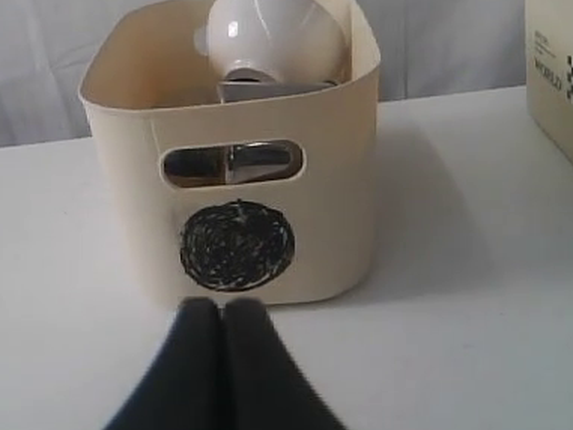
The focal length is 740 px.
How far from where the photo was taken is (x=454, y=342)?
42.7 cm

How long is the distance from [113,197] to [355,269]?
153 mm

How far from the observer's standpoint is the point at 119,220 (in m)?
0.441

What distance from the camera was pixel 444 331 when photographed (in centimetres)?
43.5

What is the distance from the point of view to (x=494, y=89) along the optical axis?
0.737 m

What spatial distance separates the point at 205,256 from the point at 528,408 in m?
0.183

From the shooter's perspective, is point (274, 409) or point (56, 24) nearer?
point (274, 409)

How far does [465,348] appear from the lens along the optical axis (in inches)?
16.63

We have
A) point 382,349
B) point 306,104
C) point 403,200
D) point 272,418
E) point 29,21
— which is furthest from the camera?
point 29,21

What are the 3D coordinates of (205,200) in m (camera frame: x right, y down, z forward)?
(-0.045, -0.008, 0.411)

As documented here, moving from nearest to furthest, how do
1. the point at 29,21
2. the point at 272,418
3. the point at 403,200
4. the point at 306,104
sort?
the point at 272,418 → the point at 306,104 → the point at 403,200 → the point at 29,21

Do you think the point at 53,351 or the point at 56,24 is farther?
the point at 56,24

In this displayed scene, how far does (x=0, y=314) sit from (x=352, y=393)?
0.237 m

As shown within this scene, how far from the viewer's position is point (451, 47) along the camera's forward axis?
2.534ft

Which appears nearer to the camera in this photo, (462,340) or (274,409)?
(274,409)

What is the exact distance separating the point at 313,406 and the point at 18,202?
1.907 feet

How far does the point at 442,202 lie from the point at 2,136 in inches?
19.24

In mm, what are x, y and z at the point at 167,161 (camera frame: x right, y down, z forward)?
(-67, -30, 411)

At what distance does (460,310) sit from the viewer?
0.451 m

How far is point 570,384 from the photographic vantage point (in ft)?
1.293

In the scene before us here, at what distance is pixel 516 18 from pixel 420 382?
486mm

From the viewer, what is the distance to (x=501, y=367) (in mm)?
408

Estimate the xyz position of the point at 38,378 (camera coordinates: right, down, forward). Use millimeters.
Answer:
(-142, 94, 423)
